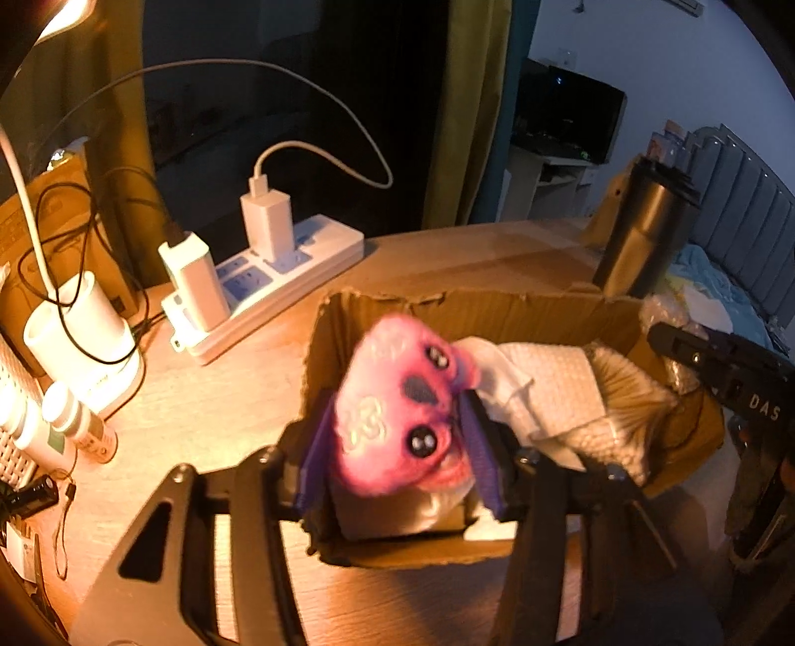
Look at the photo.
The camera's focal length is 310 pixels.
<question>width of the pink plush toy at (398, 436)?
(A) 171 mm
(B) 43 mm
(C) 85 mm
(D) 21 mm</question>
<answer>B</answer>
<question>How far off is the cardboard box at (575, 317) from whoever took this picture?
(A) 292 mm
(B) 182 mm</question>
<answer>B</answer>
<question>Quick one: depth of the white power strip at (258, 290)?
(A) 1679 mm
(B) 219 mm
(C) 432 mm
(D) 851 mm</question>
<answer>B</answer>
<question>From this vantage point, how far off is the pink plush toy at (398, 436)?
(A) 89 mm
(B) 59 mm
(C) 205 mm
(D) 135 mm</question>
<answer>A</answer>
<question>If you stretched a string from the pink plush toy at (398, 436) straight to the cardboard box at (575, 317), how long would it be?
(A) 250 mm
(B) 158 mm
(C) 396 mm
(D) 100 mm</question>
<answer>B</answer>
